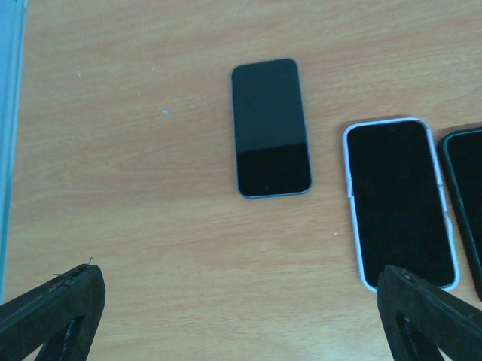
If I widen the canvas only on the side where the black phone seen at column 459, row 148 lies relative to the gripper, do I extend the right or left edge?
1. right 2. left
1. right
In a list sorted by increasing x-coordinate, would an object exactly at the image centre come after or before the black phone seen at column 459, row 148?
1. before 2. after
1. before
